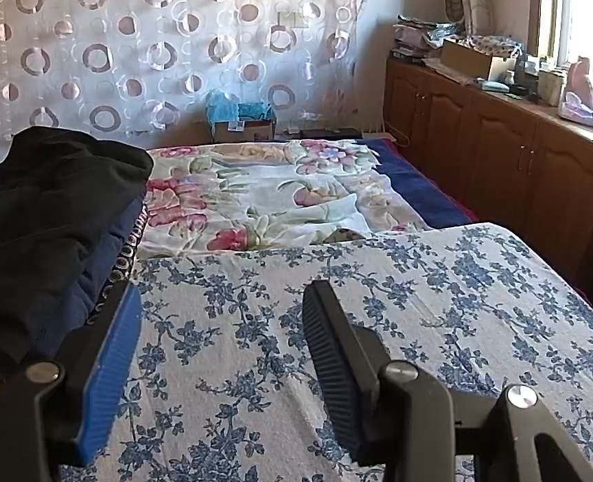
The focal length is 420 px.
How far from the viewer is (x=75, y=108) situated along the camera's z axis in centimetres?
179.8

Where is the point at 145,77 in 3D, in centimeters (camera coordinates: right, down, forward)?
(-72.8, -79.6, 184.6)

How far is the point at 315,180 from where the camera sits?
1.31 metres

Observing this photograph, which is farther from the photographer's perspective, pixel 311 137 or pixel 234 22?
pixel 311 137

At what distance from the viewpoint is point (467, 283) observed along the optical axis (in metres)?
0.47

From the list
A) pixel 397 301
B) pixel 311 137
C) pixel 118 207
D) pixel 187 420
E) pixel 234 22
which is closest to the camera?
pixel 187 420

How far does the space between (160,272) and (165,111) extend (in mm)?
1745

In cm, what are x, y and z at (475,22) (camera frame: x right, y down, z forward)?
(99.0, -107.9, 184.5)

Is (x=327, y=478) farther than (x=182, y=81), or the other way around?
(x=182, y=81)

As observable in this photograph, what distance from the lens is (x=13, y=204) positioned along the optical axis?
0.927ft

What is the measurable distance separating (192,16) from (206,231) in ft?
4.33

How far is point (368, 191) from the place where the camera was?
1.26m

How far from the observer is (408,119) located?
217.5cm

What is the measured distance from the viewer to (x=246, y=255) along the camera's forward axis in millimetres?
493

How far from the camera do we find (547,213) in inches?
54.43

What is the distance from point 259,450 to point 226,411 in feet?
0.15

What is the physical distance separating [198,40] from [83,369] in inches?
81.72

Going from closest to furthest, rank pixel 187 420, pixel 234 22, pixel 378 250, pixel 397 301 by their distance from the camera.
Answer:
pixel 187 420, pixel 397 301, pixel 378 250, pixel 234 22

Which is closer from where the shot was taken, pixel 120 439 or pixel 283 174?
pixel 120 439

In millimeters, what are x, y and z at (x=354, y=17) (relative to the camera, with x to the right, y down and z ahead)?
(346, -1158, 1993)

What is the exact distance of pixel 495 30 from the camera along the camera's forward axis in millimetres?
1841

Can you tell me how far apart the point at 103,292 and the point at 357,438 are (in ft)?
0.97

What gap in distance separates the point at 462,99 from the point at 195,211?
4.353 ft
